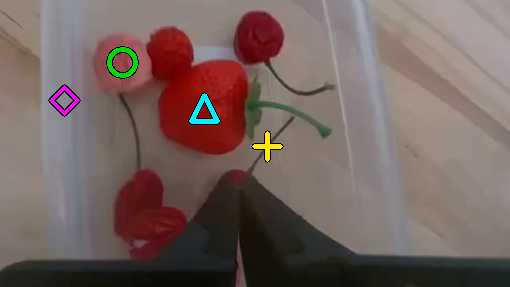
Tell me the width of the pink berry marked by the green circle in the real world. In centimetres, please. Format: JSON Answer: {"estimate_cm": 2.4}
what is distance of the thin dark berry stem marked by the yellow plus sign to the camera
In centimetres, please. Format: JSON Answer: {"estimate_cm": 17.4}
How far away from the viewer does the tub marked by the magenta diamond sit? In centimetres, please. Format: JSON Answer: {"estimate_cm": 15.2}
